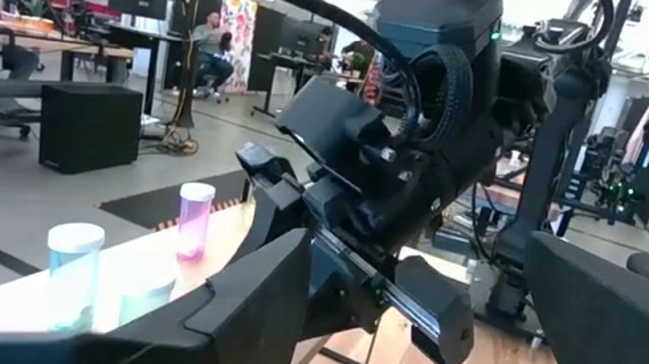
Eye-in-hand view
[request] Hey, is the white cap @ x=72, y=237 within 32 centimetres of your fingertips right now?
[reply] Yes
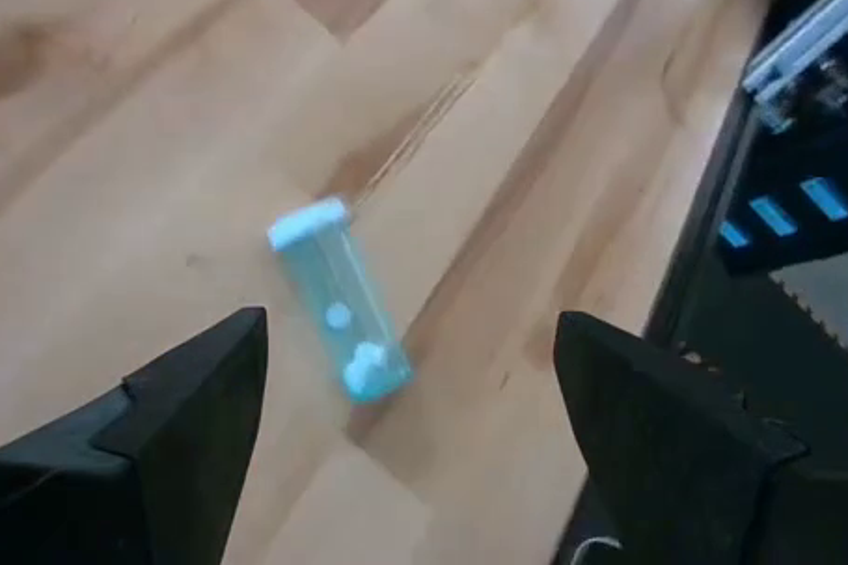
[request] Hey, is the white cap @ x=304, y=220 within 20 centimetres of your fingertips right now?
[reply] Yes
